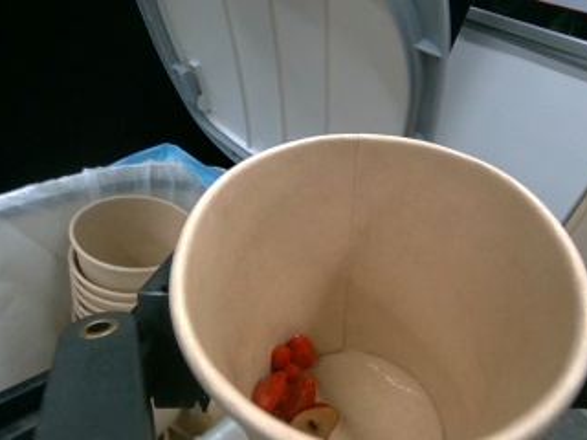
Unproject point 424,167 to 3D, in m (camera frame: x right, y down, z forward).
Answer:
(0.033, -0.013, 0.098)

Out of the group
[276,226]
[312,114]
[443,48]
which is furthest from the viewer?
[312,114]

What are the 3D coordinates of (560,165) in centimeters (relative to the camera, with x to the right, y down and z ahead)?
(86.1, -17.5, 121.4)

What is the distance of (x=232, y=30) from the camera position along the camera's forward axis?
21.9 cm

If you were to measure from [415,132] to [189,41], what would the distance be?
0.160 meters

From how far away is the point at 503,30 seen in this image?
1.279 metres

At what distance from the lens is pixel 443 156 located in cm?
9.3

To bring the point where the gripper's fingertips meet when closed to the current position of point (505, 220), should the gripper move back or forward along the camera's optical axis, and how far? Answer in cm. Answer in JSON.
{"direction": "back", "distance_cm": 2.7}

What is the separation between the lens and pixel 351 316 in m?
0.150

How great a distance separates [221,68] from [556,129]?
4.316ft

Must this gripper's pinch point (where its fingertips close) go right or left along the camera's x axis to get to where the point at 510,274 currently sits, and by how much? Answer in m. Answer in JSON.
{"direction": "right", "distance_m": 0.030}

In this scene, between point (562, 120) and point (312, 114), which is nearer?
point (312, 114)

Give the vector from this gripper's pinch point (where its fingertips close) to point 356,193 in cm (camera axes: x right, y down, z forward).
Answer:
(0.0, -1.4, 0.2)

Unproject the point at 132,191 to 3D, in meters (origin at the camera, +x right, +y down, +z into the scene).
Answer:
(-0.111, -0.020, 0.288)

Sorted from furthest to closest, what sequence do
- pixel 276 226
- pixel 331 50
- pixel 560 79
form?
1. pixel 560 79
2. pixel 331 50
3. pixel 276 226

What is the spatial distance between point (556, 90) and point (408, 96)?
4.363ft

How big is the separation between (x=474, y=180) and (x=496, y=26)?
1.519 meters

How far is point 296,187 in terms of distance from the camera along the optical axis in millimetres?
103

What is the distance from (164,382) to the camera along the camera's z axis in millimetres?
77

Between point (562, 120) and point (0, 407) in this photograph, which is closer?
point (0, 407)

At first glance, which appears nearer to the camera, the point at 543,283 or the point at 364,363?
the point at 543,283

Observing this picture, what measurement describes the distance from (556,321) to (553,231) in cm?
1.7

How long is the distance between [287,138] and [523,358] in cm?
20.0

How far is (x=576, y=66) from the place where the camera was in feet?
3.684

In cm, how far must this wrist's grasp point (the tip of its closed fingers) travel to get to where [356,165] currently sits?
2.2

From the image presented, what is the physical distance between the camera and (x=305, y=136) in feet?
0.781

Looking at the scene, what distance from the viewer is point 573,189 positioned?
1196 mm
